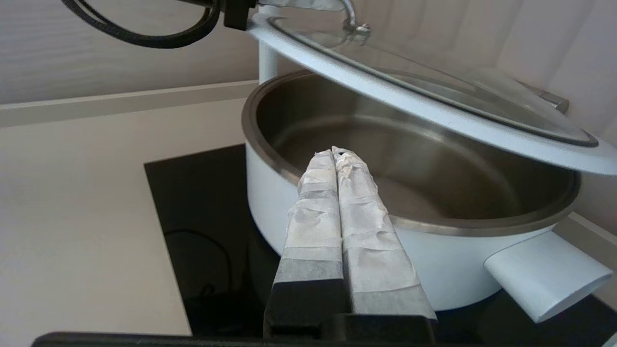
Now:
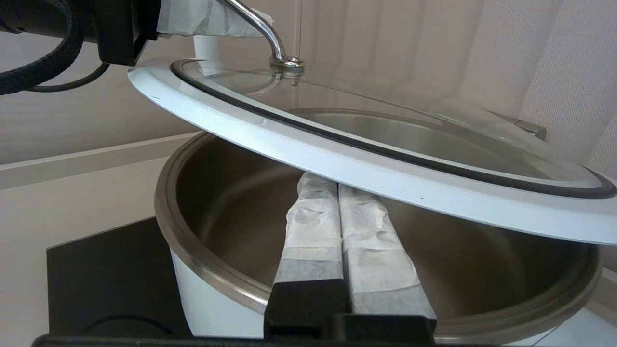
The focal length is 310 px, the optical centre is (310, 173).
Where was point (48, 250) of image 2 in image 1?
[145, 165]
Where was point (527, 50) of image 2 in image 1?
[567, 26]
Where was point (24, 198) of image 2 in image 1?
[118, 124]
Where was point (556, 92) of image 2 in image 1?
[585, 68]
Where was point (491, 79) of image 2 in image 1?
[529, 52]
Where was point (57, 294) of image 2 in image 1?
[159, 195]
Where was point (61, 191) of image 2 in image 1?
[145, 121]
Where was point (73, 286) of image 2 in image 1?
[168, 191]
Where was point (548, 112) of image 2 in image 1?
[575, 86]
